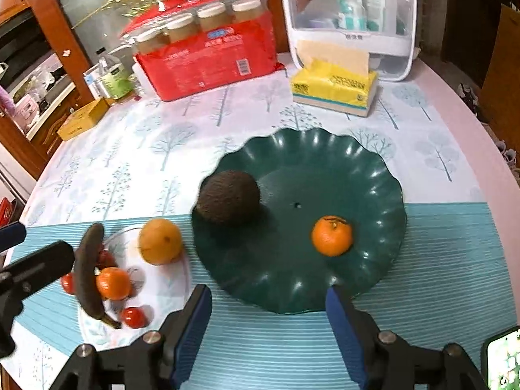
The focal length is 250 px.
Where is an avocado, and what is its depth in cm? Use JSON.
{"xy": [230, 197], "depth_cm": 23.9}
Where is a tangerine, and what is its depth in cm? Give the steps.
Position in the image: (332, 235)
Edge pixels: (310, 236), (353, 236)
Span in pixels = 353 - 310 = 43 px
Real span ≈ 4.1 cm
Depth = focal length * real span / span in pixels = 250 * 4.1 / 43 = 23.8 cm
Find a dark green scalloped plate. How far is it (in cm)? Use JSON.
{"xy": [368, 174], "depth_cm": 27.1}
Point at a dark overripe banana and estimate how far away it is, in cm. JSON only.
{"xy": [88, 274], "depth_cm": 22.9}
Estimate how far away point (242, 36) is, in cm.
36.7
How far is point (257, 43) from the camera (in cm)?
39.0
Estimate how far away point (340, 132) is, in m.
0.337
